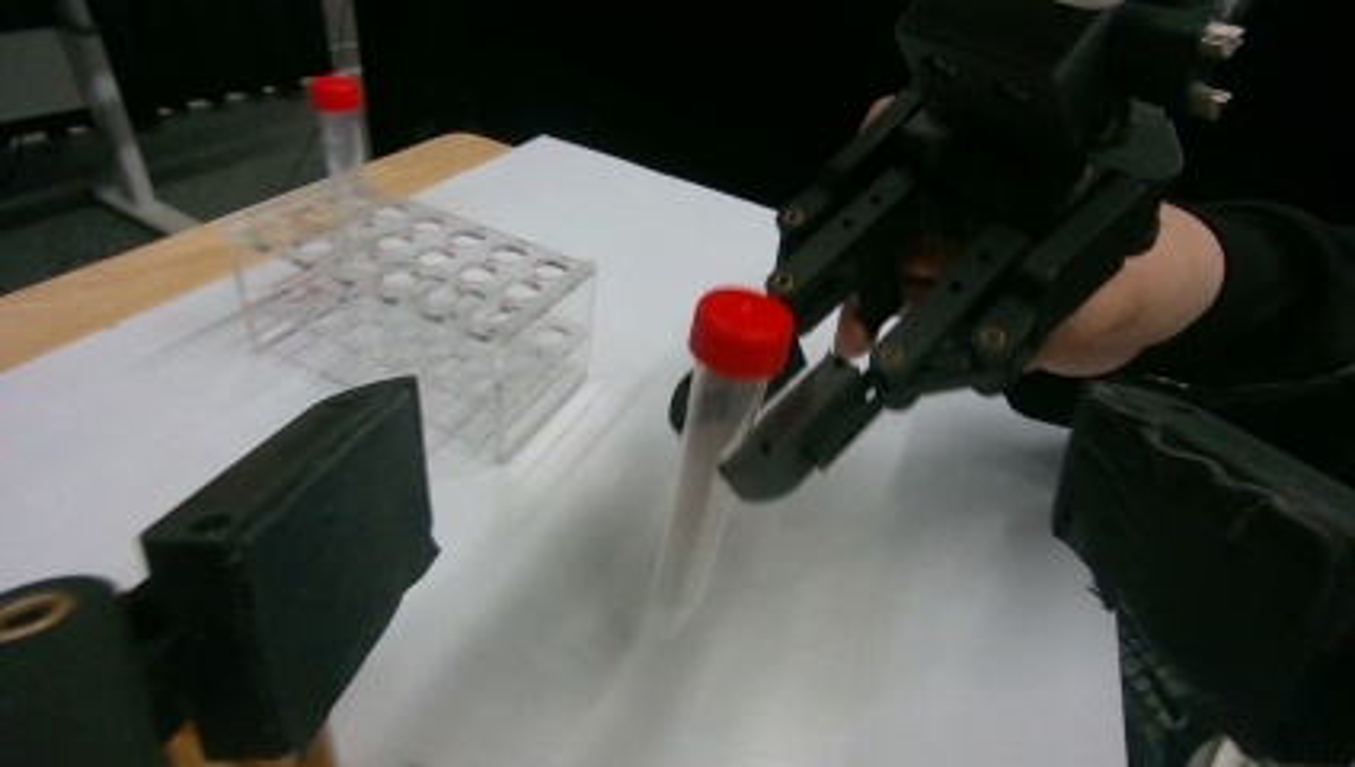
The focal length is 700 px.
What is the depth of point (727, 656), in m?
0.26
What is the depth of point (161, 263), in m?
0.44
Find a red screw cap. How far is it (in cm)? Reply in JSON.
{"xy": [746, 324], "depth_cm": 14.3}
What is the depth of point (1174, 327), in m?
0.22
